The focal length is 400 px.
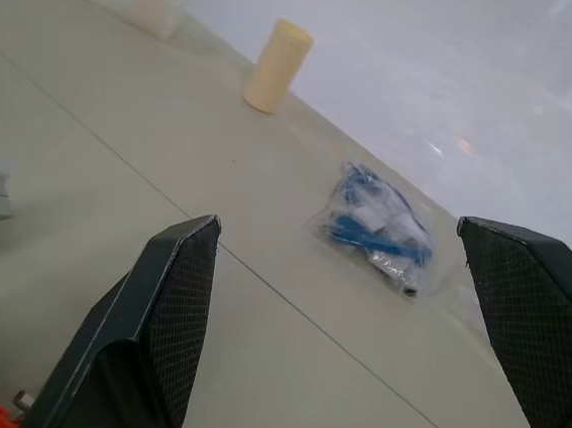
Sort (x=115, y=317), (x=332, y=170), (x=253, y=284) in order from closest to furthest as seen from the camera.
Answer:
(x=115, y=317) → (x=253, y=284) → (x=332, y=170)

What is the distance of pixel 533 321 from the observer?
72mm

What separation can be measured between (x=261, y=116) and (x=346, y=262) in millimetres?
277

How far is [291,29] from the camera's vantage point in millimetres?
545

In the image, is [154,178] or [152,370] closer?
[152,370]

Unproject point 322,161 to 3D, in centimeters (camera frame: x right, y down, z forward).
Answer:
(5.3, -7.6, 57.5)

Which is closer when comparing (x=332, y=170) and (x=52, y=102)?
(x=52, y=102)

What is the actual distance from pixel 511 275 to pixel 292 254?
12.37 inches

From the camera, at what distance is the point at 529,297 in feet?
0.238

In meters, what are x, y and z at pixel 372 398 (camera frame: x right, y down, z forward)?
(0.068, 0.144, 0.312)

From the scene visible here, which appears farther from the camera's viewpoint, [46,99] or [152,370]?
[46,99]

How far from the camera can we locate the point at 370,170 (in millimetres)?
620

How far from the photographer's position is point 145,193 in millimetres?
350

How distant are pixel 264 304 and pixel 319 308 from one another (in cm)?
5.5

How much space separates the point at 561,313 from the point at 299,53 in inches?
21.77

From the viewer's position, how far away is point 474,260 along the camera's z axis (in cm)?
9.6

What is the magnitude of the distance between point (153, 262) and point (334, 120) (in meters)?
0.689

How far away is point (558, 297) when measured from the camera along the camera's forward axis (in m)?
0.065

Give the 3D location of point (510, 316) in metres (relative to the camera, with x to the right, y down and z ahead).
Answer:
(0.044, 0.020, 0.079)

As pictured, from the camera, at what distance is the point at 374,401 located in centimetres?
31.2

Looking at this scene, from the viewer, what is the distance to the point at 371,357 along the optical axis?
34.3 centimetres

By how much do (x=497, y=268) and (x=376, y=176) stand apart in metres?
0.508

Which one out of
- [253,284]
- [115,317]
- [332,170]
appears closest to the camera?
[115,317]
